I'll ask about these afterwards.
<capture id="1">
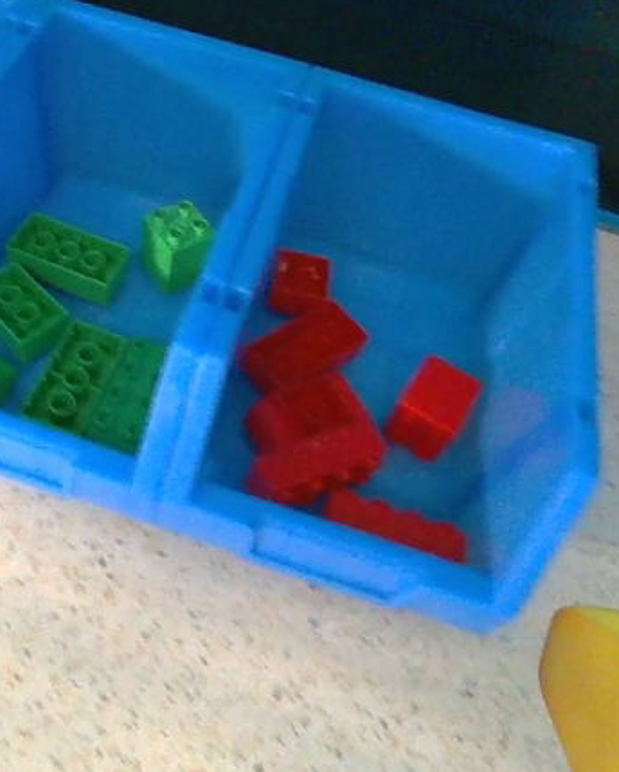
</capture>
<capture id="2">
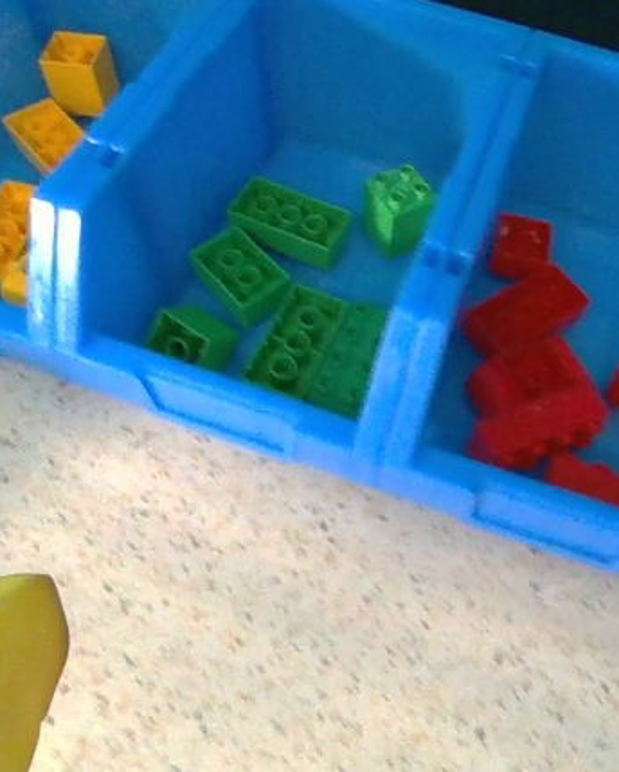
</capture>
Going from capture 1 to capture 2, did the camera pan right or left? left
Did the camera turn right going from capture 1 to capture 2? no
